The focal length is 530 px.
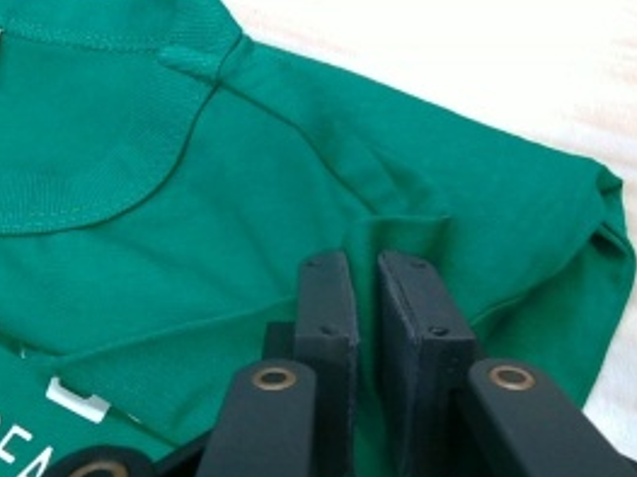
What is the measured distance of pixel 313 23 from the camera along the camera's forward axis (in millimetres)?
180

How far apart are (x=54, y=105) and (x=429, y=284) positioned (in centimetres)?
12.2

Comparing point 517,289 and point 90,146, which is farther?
point 90,146

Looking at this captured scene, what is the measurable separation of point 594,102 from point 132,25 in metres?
0.141

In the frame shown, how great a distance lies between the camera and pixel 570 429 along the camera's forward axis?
0.189ft

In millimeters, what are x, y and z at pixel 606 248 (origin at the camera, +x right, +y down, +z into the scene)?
(63, 2, 115)

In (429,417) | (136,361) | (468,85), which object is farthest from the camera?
(468,85)

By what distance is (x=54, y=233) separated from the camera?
0.401 feet

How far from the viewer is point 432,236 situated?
11.4 cm

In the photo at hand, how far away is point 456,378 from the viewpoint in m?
0.074

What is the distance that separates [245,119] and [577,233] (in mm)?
84

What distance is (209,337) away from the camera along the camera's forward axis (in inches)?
3.95

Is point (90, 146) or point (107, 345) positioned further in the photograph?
point (90, 146)

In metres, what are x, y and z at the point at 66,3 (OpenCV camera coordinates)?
(-0.081, -0.075, 0.170)

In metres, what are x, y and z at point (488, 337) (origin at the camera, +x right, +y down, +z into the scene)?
(0.033, 0.019, 0.101)

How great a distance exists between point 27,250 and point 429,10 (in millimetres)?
143

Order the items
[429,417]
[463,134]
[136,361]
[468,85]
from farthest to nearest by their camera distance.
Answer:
1. [468,85]
2. [463,134]
3. [136,361]
4. [429,417]

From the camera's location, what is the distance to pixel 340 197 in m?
0.123

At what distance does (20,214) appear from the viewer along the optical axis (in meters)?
0.126

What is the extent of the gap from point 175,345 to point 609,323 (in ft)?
0.288

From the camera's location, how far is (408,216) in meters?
0.117

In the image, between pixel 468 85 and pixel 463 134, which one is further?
pixel 468 85

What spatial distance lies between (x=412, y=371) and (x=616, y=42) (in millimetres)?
146
